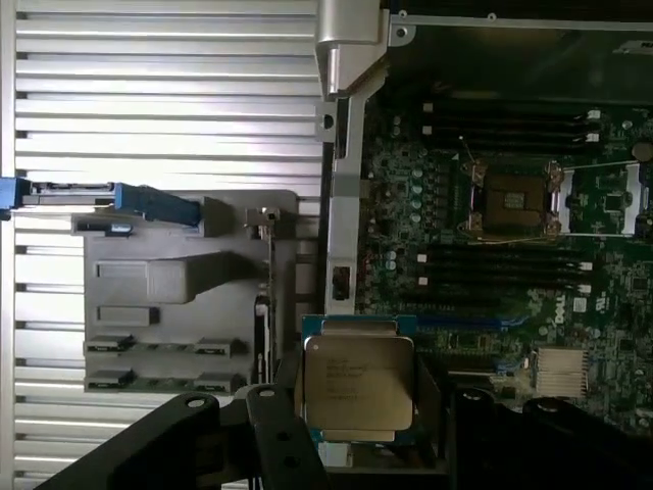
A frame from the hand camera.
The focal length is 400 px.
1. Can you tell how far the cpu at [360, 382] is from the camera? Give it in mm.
142
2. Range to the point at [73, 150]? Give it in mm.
413
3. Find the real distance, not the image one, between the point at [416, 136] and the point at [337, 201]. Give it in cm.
18.3
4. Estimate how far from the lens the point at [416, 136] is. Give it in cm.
37.5
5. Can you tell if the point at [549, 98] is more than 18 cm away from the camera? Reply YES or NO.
YES.
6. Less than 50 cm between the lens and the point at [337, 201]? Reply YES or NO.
YES.
